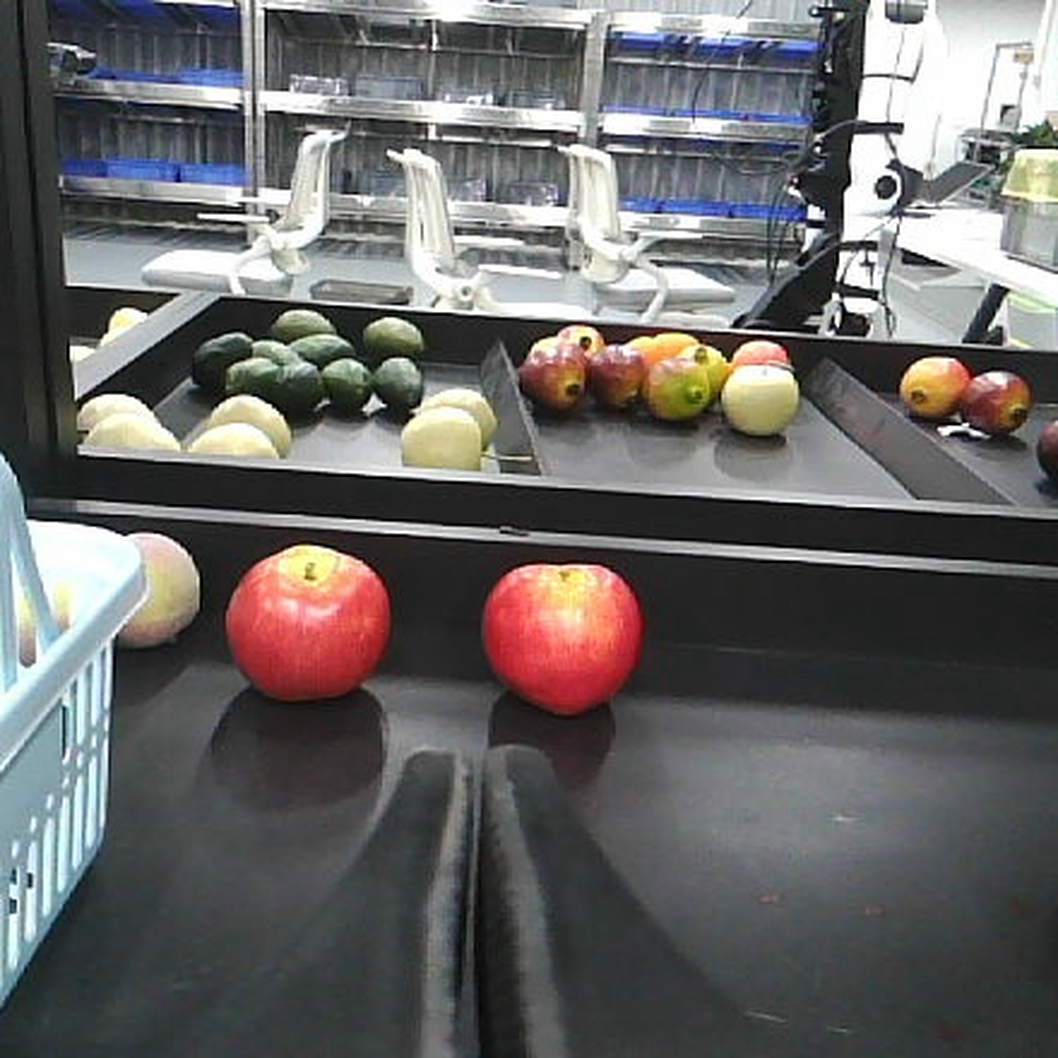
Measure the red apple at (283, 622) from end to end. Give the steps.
True span ≈ 9.5 cm
Opposite edges: (227, 622), (388, 622)
Span in pixels = 388 − 227 = 161 px
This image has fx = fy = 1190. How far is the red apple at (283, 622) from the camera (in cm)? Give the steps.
Distance from the camera = focal length × true span ÷ span in pixels = 1190 × 9.5 ÷ 161 = 70.2 cm
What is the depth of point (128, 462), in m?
0.92
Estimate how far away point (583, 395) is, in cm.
148.4
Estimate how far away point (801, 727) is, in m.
0.74
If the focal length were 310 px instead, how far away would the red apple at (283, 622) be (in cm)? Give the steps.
Distance from the camera = focal length × true span ÷ span in pixels = 310 × 9.5 ÷ 161 = 18.3 cm
